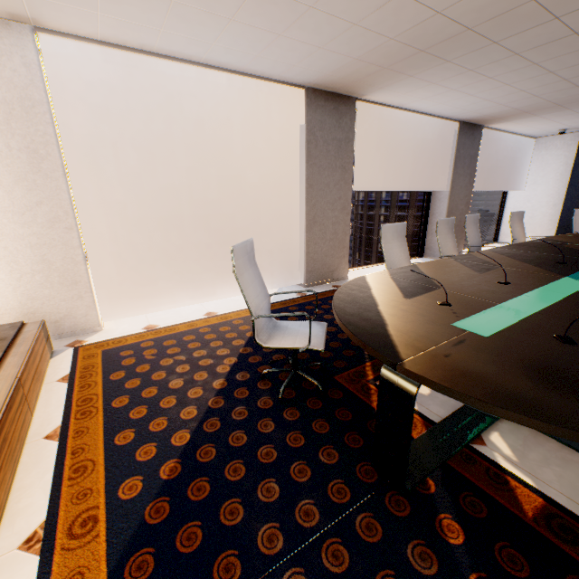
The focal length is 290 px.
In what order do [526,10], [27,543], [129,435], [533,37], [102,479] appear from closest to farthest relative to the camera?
[27,543], [102,479], [129,435], [526,10], [533,37]

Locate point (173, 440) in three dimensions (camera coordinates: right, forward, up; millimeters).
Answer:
(-754, 1877, -977)

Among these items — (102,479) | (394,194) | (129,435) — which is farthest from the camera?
(394,194)

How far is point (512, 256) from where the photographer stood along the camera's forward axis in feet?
11.9

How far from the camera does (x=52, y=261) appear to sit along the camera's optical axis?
122 inches

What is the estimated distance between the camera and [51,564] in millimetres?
1241

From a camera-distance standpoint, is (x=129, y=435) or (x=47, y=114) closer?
(x=129, y=435)

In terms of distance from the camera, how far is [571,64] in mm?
3557

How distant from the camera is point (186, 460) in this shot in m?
1.73

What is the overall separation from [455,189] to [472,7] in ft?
15.8

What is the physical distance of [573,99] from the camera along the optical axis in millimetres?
4848

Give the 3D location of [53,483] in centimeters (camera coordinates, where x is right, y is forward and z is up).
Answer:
(-130, 160, -107)

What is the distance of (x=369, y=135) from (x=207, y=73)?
80966mm

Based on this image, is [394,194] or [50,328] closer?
[50,328]

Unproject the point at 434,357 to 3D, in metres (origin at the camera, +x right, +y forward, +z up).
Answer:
(0.70, 1.39, -0.33)

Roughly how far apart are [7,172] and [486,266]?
4.91 m

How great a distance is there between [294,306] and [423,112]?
15.0 ft

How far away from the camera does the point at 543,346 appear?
4.86ft

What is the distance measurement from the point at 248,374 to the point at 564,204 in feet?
32.0

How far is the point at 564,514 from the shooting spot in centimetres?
141

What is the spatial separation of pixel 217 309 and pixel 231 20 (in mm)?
3118

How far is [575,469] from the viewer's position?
1.64 m

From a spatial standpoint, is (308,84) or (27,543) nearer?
(27,543)
